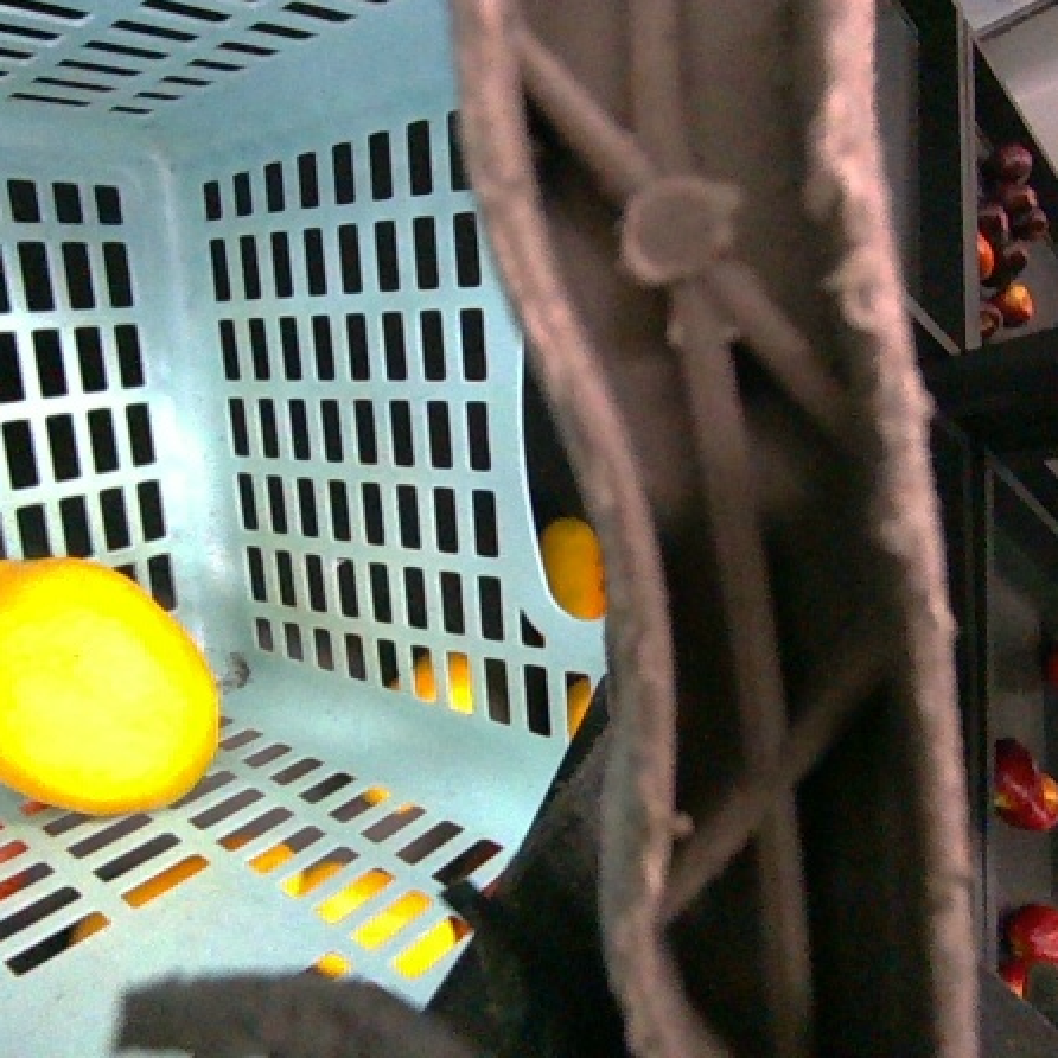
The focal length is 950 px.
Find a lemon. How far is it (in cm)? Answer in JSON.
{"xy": [69, 684], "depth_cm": 26.8}
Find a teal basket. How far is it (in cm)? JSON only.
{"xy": [157, 316], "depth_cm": 32.8}
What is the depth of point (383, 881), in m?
0.265
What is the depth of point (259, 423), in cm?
33.0
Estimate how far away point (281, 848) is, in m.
0.276
